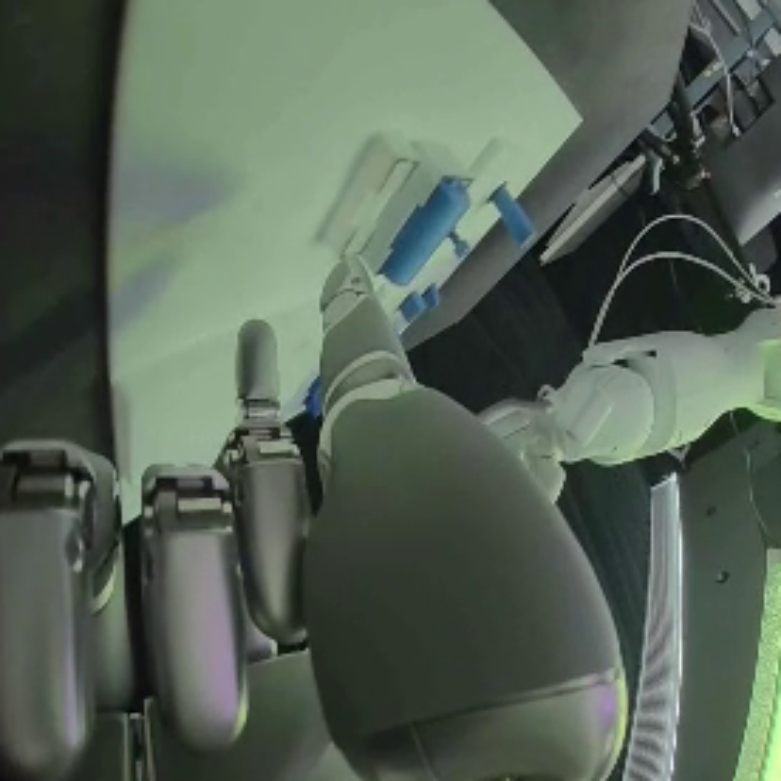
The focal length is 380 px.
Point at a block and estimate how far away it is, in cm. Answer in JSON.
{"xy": [417, 224], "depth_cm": 19.2}
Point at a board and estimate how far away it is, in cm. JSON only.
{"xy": [292, 4], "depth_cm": 7.9}
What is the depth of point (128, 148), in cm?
8.5
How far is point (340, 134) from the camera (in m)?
0.14
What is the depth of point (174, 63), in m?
0.07
